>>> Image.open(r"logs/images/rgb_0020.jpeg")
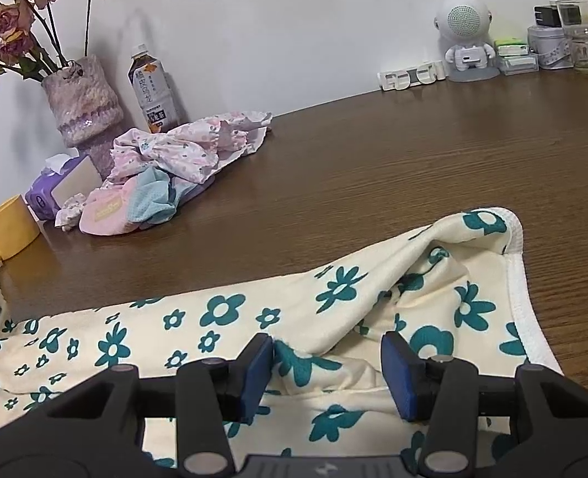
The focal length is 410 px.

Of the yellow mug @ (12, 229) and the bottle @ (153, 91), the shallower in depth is the yellow mug.
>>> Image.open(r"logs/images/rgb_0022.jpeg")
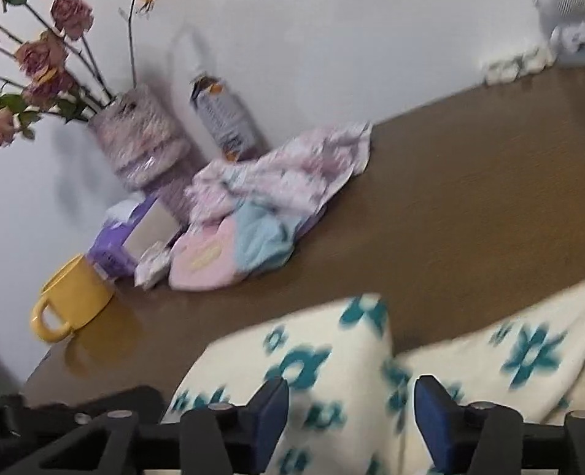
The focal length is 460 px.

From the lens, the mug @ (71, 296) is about 0.61 m away.
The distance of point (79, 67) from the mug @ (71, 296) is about 0.37 m.
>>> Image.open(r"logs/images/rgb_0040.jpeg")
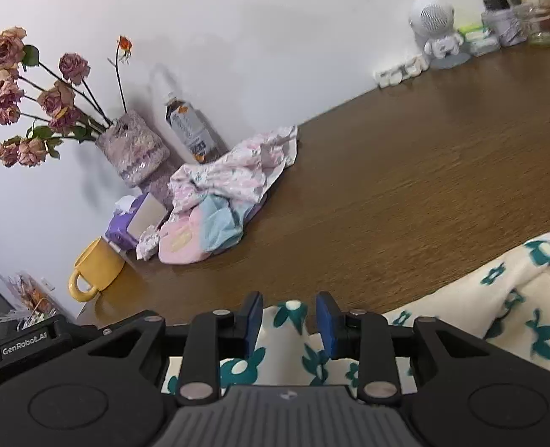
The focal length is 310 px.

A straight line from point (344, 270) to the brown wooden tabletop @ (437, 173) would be 0.13 m long.
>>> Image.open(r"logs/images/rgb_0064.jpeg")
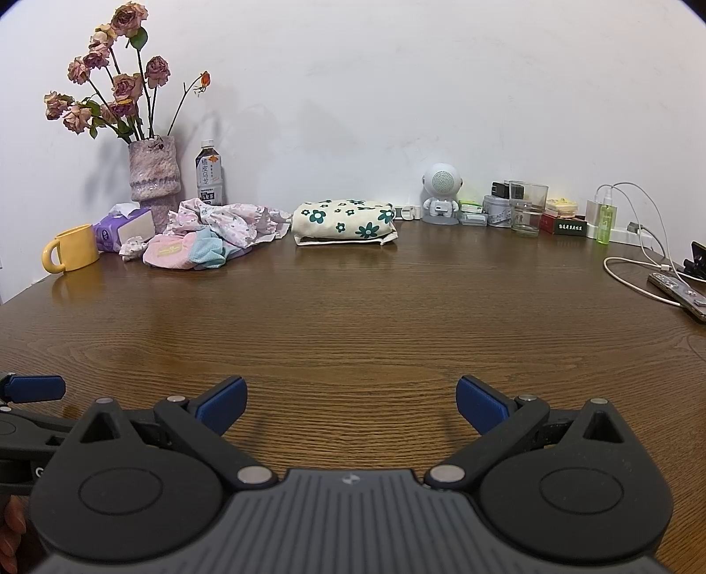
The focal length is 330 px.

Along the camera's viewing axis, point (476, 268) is 0.42 m out.
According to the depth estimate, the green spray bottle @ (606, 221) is 0.56 m from the camera.
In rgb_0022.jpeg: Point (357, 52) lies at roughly 0.65 m from the camera.
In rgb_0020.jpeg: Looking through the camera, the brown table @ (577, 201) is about 0.22 m away.
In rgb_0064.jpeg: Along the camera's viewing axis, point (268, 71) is 0.63 m out.
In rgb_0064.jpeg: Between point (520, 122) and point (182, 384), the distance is 0.83 m.
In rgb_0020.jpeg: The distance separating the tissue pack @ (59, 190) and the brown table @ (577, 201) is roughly 0.68 m.
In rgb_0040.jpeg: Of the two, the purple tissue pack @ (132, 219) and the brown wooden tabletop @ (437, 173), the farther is the purple tissue pack.
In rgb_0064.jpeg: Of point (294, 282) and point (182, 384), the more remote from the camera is point (294, 282).
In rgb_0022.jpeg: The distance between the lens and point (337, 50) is 0.65 m.
